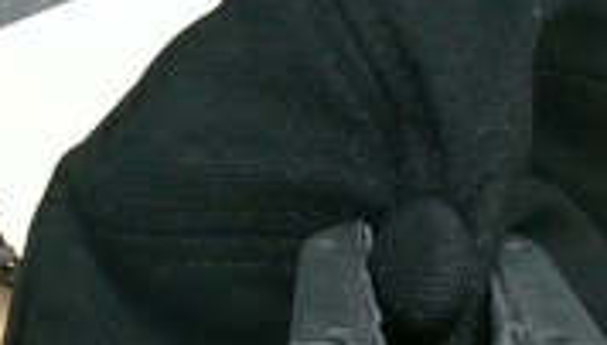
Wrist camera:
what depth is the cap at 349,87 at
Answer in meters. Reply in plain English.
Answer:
The distance from the camera to the cap at 349,87 is 0.114 m.
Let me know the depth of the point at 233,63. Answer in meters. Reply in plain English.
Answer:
From the viewpoint of this photo, the point at 233,63 is 0.125 m away.
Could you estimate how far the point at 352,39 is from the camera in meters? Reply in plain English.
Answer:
The distance from the camera to the point at 352,39 comes out to 0.116 m.
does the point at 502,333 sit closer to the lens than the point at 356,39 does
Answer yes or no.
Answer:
yes
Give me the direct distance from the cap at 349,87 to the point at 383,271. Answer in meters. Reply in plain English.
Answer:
From the cap at 349,87 to the point at 383,271 it is 0.032 m.
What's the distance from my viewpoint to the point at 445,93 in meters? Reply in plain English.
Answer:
From the lens, the point at 445,93 is about 0.104 m away.
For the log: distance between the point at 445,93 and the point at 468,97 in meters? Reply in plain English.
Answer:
The estimated distance from the point at 468,97 to the point at 445,93 is 0.003 m.
